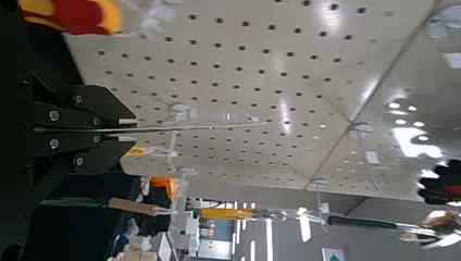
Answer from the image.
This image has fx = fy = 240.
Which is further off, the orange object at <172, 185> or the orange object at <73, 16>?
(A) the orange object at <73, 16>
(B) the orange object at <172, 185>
B
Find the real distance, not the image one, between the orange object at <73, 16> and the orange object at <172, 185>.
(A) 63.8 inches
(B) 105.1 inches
A
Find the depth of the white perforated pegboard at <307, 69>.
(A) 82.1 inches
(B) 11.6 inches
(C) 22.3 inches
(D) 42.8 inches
B
